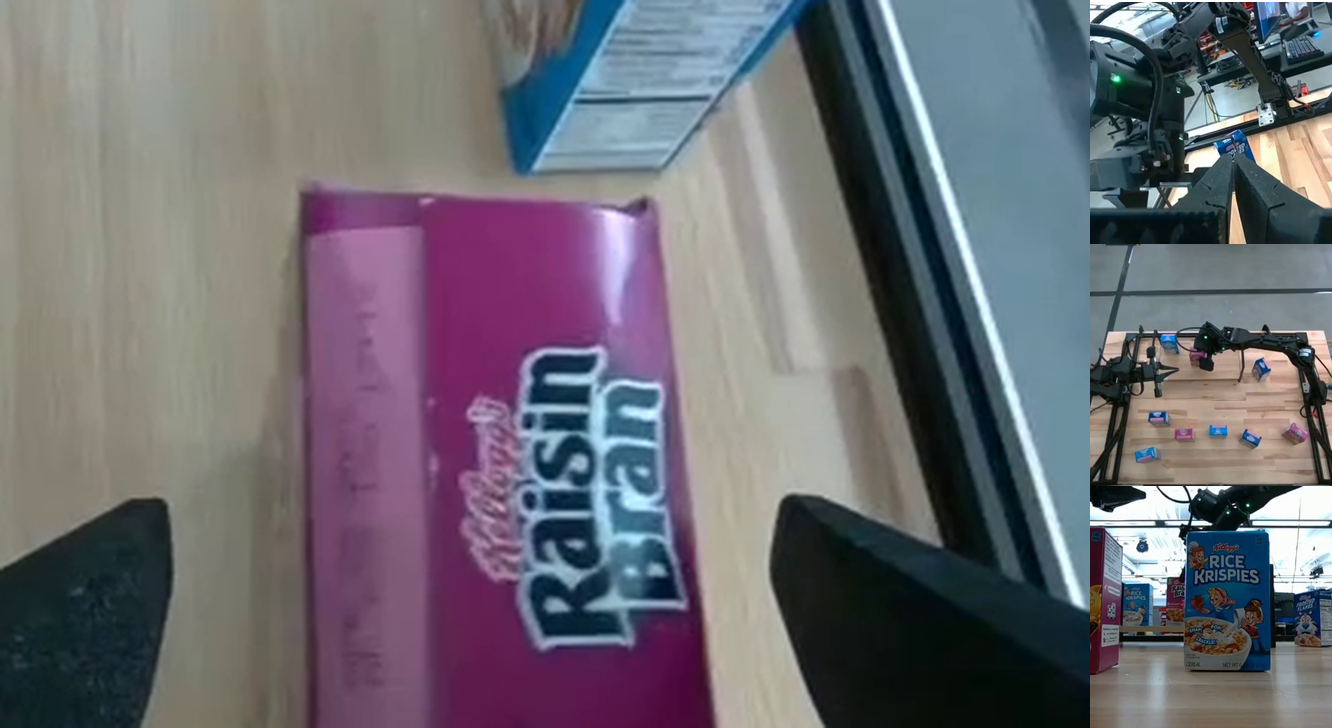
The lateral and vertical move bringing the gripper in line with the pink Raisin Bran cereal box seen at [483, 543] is 0.3 centimeters left and 0.8 centimeters up.
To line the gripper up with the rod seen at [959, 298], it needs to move 15.8 centimeters right.
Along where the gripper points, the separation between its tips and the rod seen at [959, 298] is 19.5 centimeters.
